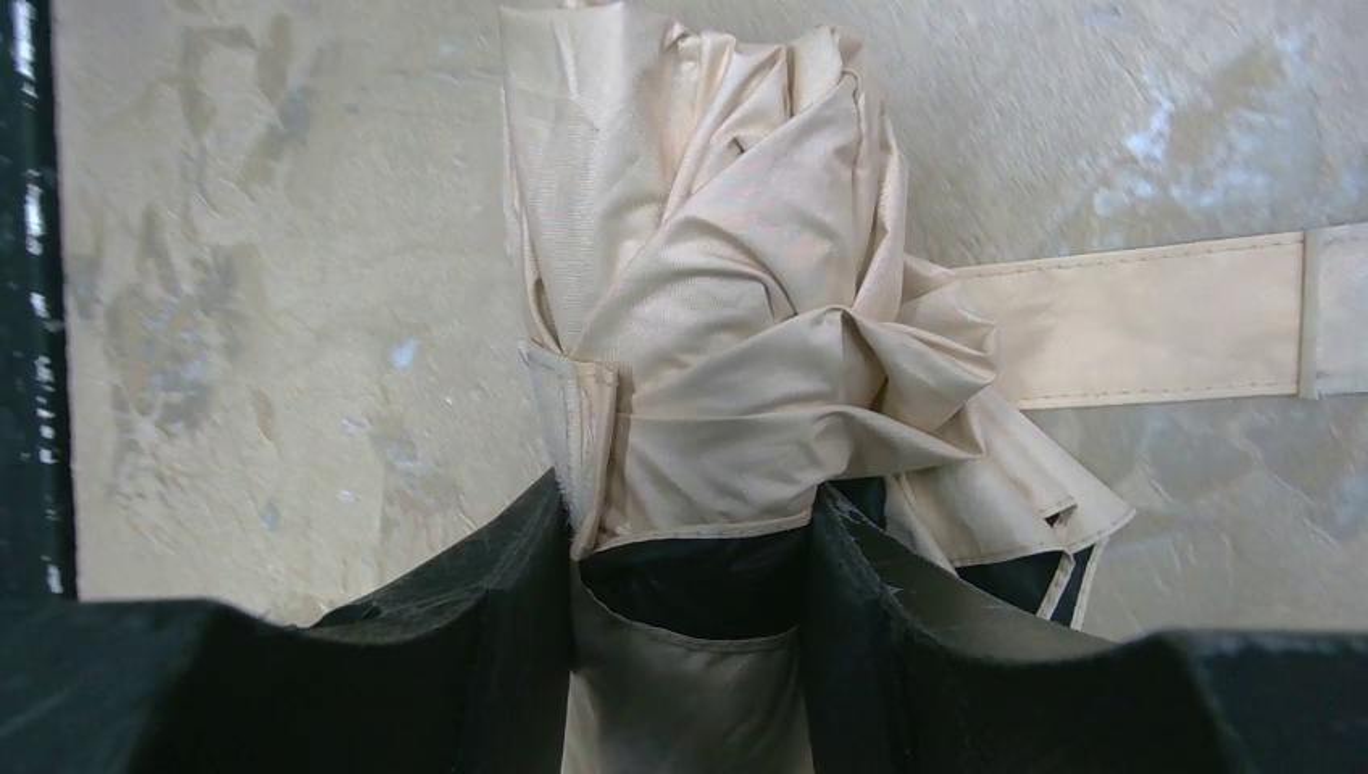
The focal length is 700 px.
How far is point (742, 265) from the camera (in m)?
0.092
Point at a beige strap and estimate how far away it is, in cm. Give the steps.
Position in the image: (1223, 318)
Edge pixels: (1162, 248), (1179, 400)
Span in the image = √((1179 - 1162)² + (400 - 248)²) = 153 px
Actual span ≈ 2.9 cm
Distance = focal length × actual span / span in the image = 700 × 2.9 / 153 = 13.3 cm
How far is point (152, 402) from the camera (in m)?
0.197
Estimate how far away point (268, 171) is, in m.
0.169
